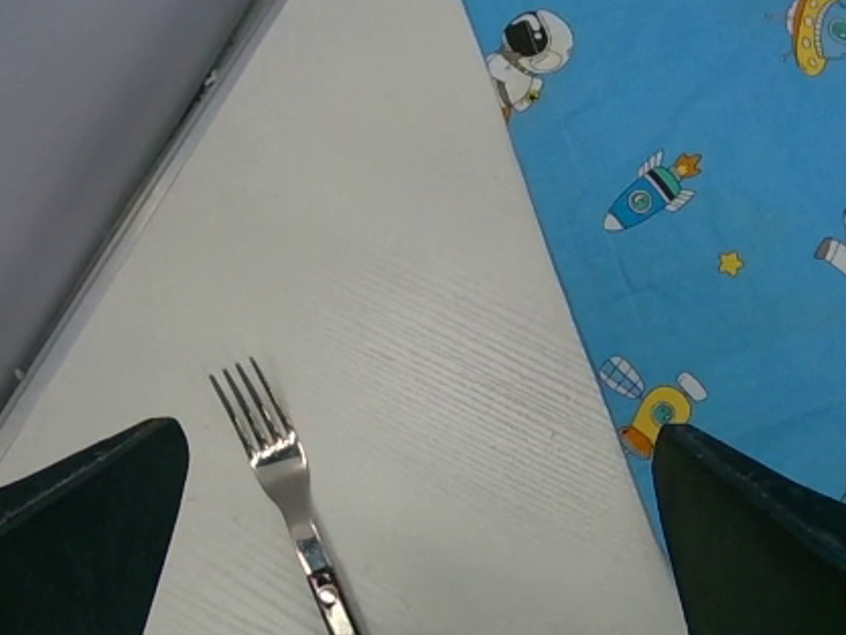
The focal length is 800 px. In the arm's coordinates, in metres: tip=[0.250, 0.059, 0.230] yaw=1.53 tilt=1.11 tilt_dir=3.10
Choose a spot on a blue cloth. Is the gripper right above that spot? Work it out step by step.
Blue cloth: pixel (842, 45)
Where the gripper would land: (434, 491)
Gap right in the image ≈ 0.201 m
Gap up in the image ≈ 0.218 m
Image right, in the arm's axes = (cos(yaw), sin(yaw)) = (cos(1.53), sin(1.53)) = (0.041, 0.999)
Image up, in the arm's axes = (-sin(yaw), cos(yaw)) = (-0.999, 0.041)
Move = gap right × image right + gap up × image up = 0.201 × (0.041, 0.999) + 0.218 × (-0.999, 0.041) = (-0.210, 0.210) m
New position = tip + move = (0.250, 0.059) + (-0.210, 0.210) = (0.040, 0.269) m
Distance to move = √((-0.210)² + 0.210²) = 0.297 m
Lined up (within 0.02 m)? 0.297 ≥ 0.02, so no
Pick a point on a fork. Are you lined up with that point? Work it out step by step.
Fork: pixel (268, 437)
Where the gripper would land: (434, 491)
Gap right in the image ≈ -0.077 m
Gap up in the image ≈ 0.024 m
Image right, in the arm's axes = (cos(yaw), sin(yaw)) = (cos(1.53), sin(1.53)) = (0.041, 0.999)
Image up, in the arm's axes = (-sin(yaw), cos(yaw)) = (-0.999, 0.041)
Move = gap right × image right + gap up × image up = -0.077 × (0.041, 0.999) + 0.024 × (-0.999, 0.041) = (-0.027, -0.076) m
New position = tip + move = (0.250, 0.059) + (-0.027, -0.076) = (0.223, -0.017) m
Distance to move = √((-0.027)² + (-0.076)²) = 0.081 m
Lined up (within 0.02 m)? 0.081 ≥ 0.02, so no
